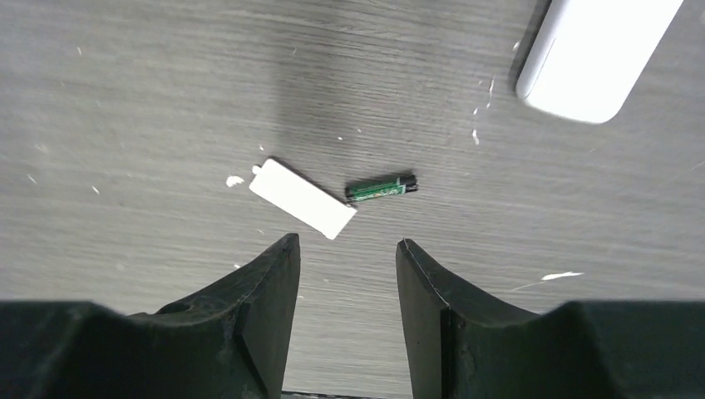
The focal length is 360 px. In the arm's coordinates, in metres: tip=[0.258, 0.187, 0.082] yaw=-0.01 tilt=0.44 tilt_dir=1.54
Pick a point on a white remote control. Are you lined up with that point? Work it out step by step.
White remote control: pixel (600, 35)
Spot straight below the gripper: (348, 177)
Gap right in the image: about 0.118 m
Gap up in the image: about 0.078 m
Image right, in the arm's axes = (cos(yaw), sin(yaw)) = (cos(-0.01), sin(-0.01)) = (1.000, -0.010)
Image up, in the arm's axes = (-sin(yaw), cos(yaw)) = (0.010, 1.000)
Move = gap right * image right + gap up * image up = 0.118 * (1.000, -0.010) + 0.078 * (0.010, 1.000) = (0.119, 0.077) m
Target = tip + move = (0.258, 0.187) + (0.119, 0.077) = (0.377, 0.264) m
Length of the move = sqrt(0.119^2 + 0.077^2) = 0.142 m
Lined up (within 0.02 m)? 0.142 >= 0.02, so no
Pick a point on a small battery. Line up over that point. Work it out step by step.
Small battery: pixel (361, 193)
Spot straight below the gripper: (348, 177)
Gap right in the image: about 0.008 m
Gap up in the image: about -0.010 m
Image right, in the arm's axes = (cos(yaw), sin(yaw)) = (cos(-0.01), sin(-0.01)) = (1.000, -0.010)
Image up, in the arm's axes = (-sin(yaw), cos(yaw)) = (0.010, 1.000)
Move = gap right * image right + gap up * image up = 0.008 * (1.000, -0.010) + (-0.010) * (0.010, 1.000) = (0.008, -0.010) m
Target = tip + move = (0.258, 0.187) + (0.008, -0.010) = (0.266, 0.177) m
Length of the move = sqrt(0.008^2 + (-0.010)^2) = 0.013 m
Already lined up (within 0.02 m)? 0.013 < 0.02, so yes
